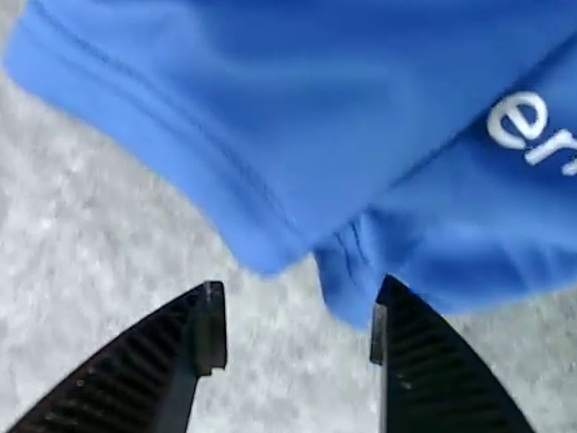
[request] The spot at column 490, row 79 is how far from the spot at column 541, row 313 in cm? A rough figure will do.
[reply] ~7 centimeters
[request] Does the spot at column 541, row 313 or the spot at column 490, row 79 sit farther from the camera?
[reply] The spot at column 541, row 313
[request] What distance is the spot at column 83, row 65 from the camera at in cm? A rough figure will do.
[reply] ~15 centimeters
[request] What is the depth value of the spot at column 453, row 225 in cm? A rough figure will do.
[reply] ~15 centimeters
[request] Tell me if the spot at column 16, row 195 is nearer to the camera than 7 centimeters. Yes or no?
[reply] No
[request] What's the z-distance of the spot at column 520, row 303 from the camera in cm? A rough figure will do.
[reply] ~16 centimeters
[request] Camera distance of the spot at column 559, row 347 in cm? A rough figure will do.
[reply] ~17 centimeters
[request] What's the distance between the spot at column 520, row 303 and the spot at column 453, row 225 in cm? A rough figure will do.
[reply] ~3 centimeters
